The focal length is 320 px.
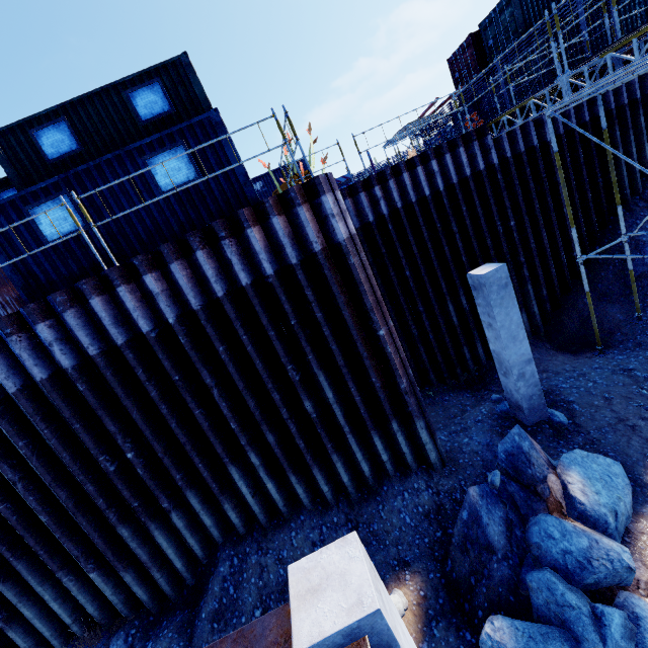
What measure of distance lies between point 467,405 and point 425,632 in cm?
630

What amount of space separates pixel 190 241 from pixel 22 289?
516 cm

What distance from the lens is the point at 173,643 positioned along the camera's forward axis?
6.29 meters

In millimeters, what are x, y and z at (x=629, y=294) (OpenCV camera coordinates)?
(10121, -990, 10742)

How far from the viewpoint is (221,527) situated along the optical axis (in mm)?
7051

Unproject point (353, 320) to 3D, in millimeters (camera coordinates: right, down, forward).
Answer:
(606, -72, 6574)

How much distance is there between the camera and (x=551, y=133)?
27.2 ft

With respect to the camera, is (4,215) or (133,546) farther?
(4,215)

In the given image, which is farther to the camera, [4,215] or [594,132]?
[594,132]

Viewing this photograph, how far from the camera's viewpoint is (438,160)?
1028cm

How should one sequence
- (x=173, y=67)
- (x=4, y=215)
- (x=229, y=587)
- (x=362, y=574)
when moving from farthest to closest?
1. (x=173, y=67)
2. (x=4, y=215)
3. (x=229, y=587)
4. (x=362, y=574)

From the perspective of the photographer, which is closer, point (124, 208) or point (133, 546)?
point (133, 546)

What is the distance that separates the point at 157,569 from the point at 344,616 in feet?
22.9

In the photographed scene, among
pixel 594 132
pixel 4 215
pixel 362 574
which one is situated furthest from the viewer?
pixel 594 132

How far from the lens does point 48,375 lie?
584 centimetres

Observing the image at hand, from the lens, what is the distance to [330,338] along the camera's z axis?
652cm

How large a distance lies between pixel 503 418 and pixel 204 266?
8431 mm

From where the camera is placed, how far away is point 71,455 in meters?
6.18

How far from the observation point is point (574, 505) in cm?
540

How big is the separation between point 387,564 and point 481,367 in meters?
7.79

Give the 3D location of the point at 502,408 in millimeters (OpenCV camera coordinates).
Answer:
(4899, 2318, 8883)

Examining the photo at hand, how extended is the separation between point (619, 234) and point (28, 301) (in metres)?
17.9

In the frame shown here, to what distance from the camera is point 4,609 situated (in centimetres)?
662
